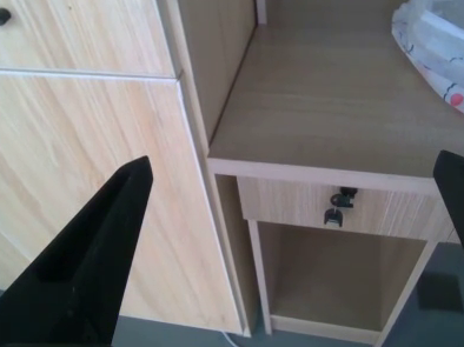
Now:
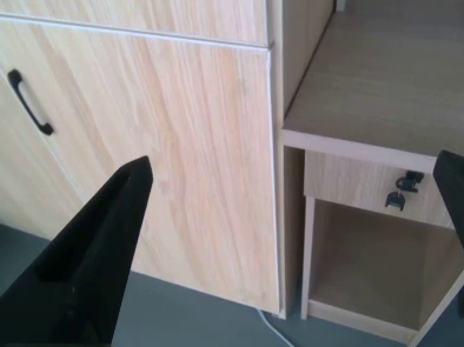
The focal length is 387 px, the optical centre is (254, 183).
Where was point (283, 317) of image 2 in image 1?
[247, 335]
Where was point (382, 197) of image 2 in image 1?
[320, 214]
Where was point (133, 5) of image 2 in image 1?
[24, 44]
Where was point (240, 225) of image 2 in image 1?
[185, 254]
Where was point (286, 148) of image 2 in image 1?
[217, 176]
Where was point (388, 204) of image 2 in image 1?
[326, 220]
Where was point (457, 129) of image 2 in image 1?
[384, 140]
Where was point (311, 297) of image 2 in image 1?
[272, 312]
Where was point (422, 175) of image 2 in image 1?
[355, 190]
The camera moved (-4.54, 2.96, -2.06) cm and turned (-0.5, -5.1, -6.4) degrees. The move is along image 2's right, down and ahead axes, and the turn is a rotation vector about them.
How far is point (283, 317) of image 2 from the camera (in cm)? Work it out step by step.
In image 1: (247, 335)
Lens distortion: small
Corrected for the turn = (247, 335) rotated by (0.5, 5.1, 6.4) degrees = (265, 331)
Disparity in x = 265 - 283 = -18 px
Pixels from centre = 265 - 254 = 11 px
Depth = (focal length × move right - pixels from centre × move ahead) / disparity = (387 × (-4.54) - 11 × (-2.06)) / (-18) = (-1756.98 - (-22.66)) / (-18) = -1734.32 / (-18) = 96.4 cm
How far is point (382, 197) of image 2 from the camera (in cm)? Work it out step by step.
In image 1: (320, 214)
Lens distortion: small
Corrected for the turn = (320, 214) rotated by (0.5, 5.1, 6.4) degrees = (352, 220)
Disparity in x = 352 - 382 = -30 px
Pixels from centre = 352 - 254 = 98 px
Depth = (focal length × move right - pixels from centre × move ahead) / disparity = (387 × (-4.54) - 98 × (-2.06)) / (-30) = (-1756.98 - (-201.88)) / (-30) = -1555.1 / (-30) = 51.8 cm
